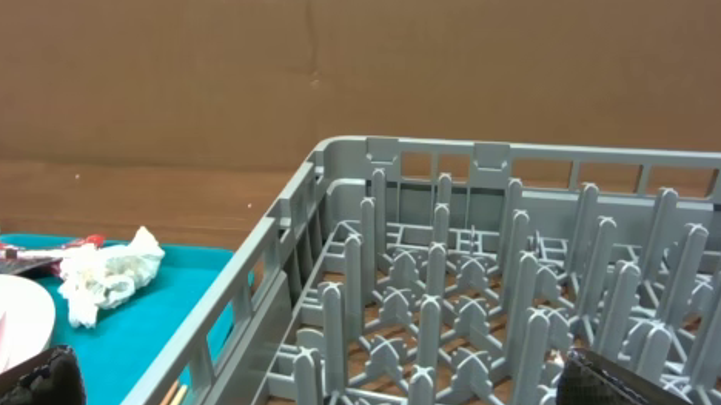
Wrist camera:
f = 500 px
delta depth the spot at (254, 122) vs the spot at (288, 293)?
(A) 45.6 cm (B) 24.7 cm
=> (B)
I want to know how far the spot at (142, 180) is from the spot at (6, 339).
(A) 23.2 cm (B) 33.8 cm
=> (B)
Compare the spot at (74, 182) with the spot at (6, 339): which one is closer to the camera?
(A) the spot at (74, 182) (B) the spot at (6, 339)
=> (B)
